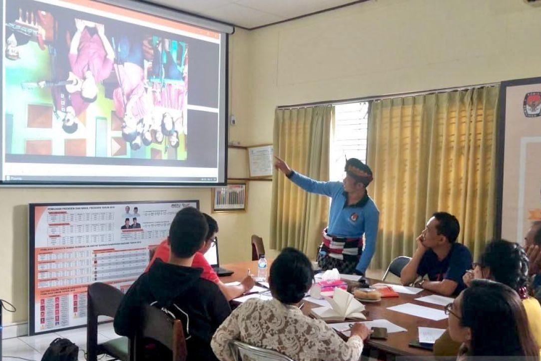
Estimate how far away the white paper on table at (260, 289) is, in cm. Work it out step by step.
Edges: (249, 290), (268, 290)
True size ≈ 10.5 cm
Size in the image = 268 - 249 = 19 px
Focal length ≈ 480 px
Distance = focal length × true size / size in the image = 480 × 10.5 / 19 = 265.3 cm
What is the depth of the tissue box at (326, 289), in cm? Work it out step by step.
Edges: (309, 290), (347, 287)
True size ≈ 20.3 cm
Size in the image = √((347 - 309)² + (290 - 287)²) = 38 px
Distance = focal length × true size / size in the image = 480 × 20.3 / 38 = 256.4 cm
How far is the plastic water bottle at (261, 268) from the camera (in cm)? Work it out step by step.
Edges: (264, 254), (261, 282)
True size ≈ 16.8 cm
Size in the image = √((264 - 261)² + (282 - 254)²) = 28 px
Distance = focal length × true size / size in the image = 480 × 16.8 / 28 = 288.0 cm
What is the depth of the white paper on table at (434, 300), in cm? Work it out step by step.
Edges: (414, 299), (453, 299)
True size ≈ 20.0 cm
Size in the image = 453 - 414 = 39 px
Distance = focal length × true size / size in the image = 480 × 20.0 / 39 = 246.2 cm
